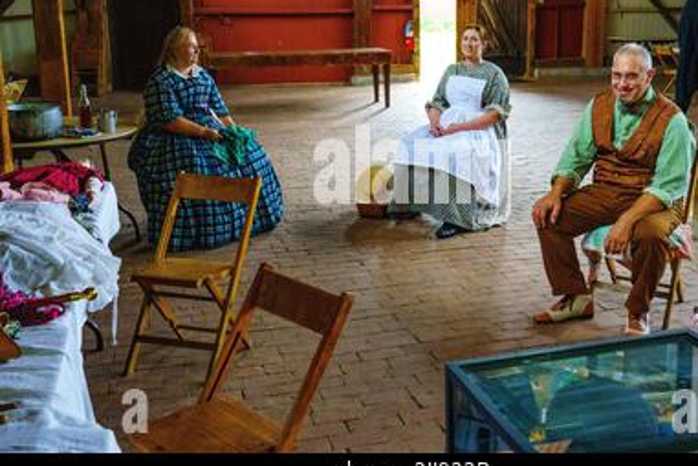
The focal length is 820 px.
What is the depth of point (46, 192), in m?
3.838
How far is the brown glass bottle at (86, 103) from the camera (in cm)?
547.9
